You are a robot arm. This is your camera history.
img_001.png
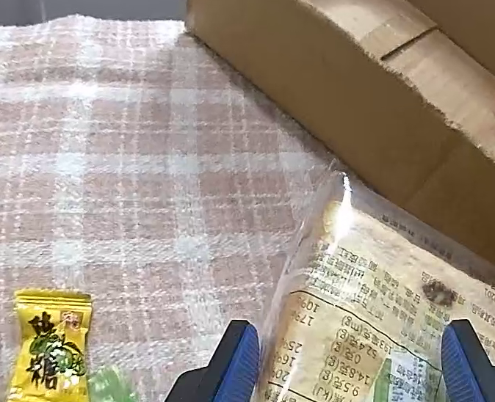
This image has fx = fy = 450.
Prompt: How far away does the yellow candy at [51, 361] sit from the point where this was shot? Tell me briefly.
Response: The camera is 12.9 centimetres from the yellow candy at [51, 361].

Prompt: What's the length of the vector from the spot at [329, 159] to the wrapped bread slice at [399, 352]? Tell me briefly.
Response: Roughly 10.6 centimetres.

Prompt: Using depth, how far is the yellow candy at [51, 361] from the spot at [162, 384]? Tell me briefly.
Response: That's roughly 3.9 centimetres.

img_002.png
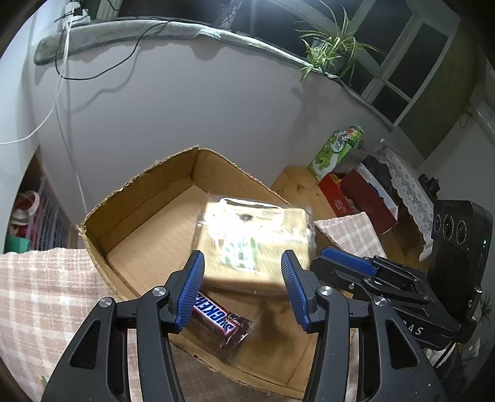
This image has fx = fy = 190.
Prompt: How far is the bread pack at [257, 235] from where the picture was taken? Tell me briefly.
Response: Maybe 16.8 centimetres.

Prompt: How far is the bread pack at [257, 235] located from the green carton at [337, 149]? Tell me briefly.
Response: Around 75.4 centimetres, point to point.

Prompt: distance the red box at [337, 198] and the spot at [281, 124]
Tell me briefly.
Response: My estimate is 39.8 centimetres.

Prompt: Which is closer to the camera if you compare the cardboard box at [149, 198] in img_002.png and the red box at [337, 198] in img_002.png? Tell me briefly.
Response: Closer: the cardboard box

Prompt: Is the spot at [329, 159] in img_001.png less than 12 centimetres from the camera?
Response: No.

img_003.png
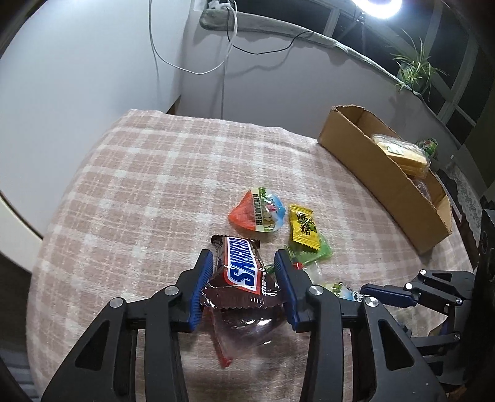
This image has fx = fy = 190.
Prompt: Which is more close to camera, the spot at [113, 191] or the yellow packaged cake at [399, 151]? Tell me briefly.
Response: Closer: the spot at [113, 191]

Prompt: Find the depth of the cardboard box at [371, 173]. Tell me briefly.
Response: Depth: 21.8 centimetres.

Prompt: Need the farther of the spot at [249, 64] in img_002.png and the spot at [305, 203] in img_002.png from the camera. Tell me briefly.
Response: The spot at [305, 203] in img_002.png is further away.

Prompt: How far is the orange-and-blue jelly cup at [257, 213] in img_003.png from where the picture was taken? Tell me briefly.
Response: The depth is 15.9 centimetres.

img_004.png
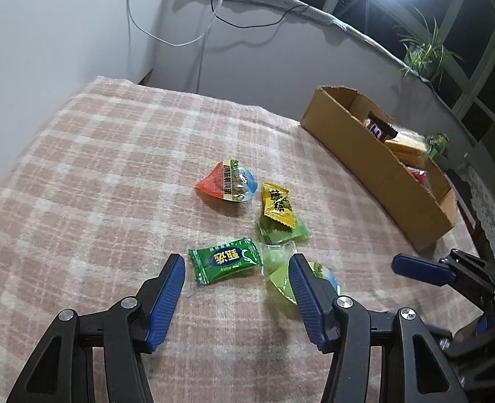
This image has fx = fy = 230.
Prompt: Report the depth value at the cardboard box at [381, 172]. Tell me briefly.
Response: The camera is 24.0 centimetres from the cardboard box at [381, 172].

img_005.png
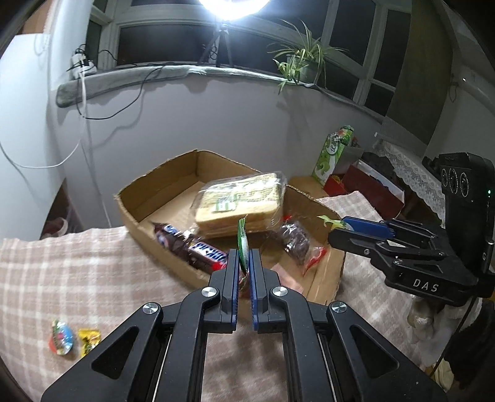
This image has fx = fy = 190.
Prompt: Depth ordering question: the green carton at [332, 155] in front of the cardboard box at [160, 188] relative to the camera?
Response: No.

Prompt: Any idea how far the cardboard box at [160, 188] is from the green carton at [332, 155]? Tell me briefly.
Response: My estimate is 80.6 centimetres.

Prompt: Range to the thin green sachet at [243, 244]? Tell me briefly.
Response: The camera is 12.4 centimetres from the thin green sachet at [243, 244].

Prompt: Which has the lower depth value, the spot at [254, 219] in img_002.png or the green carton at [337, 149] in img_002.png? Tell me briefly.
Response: The spot at [254, 219] in img_002.png is closer to the camera.

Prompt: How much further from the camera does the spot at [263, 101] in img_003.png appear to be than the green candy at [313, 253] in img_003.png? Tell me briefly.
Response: I'd say 44.6 centimetres.

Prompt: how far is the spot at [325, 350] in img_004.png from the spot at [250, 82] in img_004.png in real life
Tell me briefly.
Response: It's about 71.7 centimetres.

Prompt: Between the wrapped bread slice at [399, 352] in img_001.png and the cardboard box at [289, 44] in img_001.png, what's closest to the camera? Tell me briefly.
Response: The wrapped bread slice is in front.

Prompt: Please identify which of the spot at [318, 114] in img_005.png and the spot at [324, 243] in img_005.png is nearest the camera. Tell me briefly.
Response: The spot at [324, 243] in img_005.png is closest.

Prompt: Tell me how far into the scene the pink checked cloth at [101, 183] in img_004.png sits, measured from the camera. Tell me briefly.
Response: It's roughly 15.2 centimetres from the lens.

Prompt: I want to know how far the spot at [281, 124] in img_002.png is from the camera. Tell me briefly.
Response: About 62.4 centimetres from the camera.

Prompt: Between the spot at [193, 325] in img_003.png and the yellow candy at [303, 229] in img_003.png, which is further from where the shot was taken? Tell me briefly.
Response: The yellow candy at [303, 229] in img_003.png is more distant.

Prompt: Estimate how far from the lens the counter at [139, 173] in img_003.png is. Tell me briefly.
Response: Its depth is about 17.4 centimetres.

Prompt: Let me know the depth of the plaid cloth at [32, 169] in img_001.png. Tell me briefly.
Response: 17.2 centimetres or so.

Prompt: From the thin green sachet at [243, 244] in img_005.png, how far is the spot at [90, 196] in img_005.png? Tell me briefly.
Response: Roughly 72.3 centimetres.

